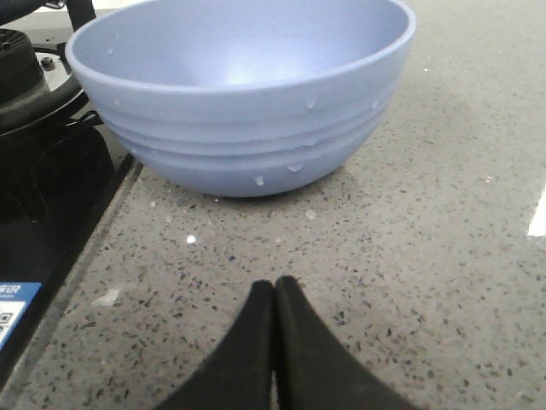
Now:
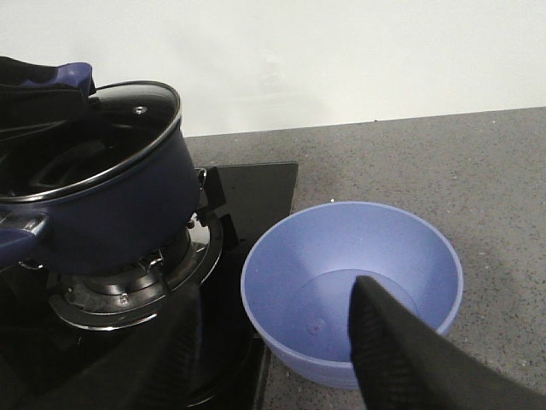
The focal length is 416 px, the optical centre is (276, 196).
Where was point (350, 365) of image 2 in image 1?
[227, 93]
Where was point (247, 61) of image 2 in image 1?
out of view
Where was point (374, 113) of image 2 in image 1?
out of view
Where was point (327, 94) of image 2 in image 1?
out of view
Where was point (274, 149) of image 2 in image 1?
hidden
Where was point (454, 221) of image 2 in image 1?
hidden
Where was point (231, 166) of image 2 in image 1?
hidden
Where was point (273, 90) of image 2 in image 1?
out of view
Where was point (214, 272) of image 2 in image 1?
[70, 110]
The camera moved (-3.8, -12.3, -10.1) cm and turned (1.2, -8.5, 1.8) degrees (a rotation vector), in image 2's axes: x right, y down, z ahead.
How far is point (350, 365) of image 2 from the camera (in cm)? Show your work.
Same point in image 1: (227, 93)
Lens distortion: small
Without the rotation = (227, 93) rotated by (-1.2, 8.5, -1.8) degrees = (286, 103)
Shift in y = 103 - 365 = -262 px
Pixels from centre = 103 - 196 = -93 px
Depth = (focal length * move down - pixels from centre * move ahead) / shift = (416 * (-12.3) - (-93) * (-10.1)) / (-262) = (-5116.8 - 939.3) / (-262) = -6056.1 / (-262) = 23.1 cm
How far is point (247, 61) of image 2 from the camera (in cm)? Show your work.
Same point in image 1: out of view, so can't triangulate
Estimated depth: about 57.2 cm
